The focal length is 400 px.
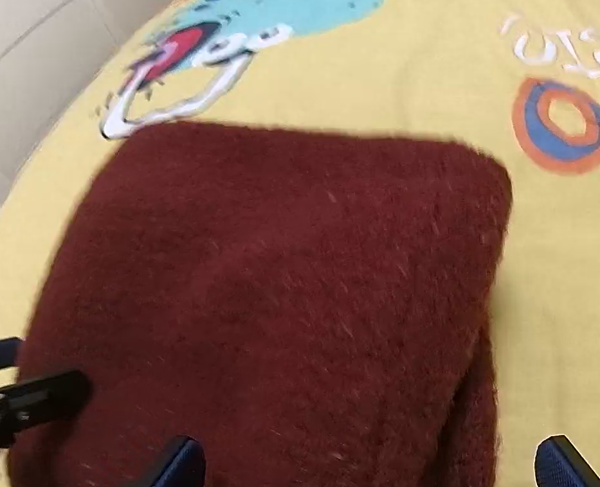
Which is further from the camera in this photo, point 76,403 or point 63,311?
point 63,311

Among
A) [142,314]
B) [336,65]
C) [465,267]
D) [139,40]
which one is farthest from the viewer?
[139,40]

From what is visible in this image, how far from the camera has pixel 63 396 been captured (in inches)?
6.31

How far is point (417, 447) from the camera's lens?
0.352 feet

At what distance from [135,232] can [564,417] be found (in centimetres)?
23.4

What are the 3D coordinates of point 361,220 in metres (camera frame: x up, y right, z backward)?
(0.009, 0.024, -0.158)

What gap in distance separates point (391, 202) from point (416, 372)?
0.235 ft

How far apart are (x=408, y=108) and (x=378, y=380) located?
0.761 feet

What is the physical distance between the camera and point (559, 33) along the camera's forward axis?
31.1 cm

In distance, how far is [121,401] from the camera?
0.164 m

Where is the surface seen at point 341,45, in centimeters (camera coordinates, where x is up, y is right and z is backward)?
(21.8, 3.5, -39.4)

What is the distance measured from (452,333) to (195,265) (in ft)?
0.396

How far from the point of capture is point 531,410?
143 millimetres

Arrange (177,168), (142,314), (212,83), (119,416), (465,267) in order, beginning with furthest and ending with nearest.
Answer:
(212,83)
(177,168)
(142,314)
(119,416)
(465,267)

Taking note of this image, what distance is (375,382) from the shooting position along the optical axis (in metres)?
0.118

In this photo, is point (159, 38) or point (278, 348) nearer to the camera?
point (278, 348)

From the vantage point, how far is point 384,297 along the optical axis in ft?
0.434

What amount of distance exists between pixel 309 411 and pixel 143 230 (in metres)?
0.137

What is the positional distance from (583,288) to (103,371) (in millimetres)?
249

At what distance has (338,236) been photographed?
0.516ft

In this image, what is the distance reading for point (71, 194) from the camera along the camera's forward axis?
0.431m

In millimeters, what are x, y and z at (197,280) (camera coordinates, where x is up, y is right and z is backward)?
(-16, -47, -179)
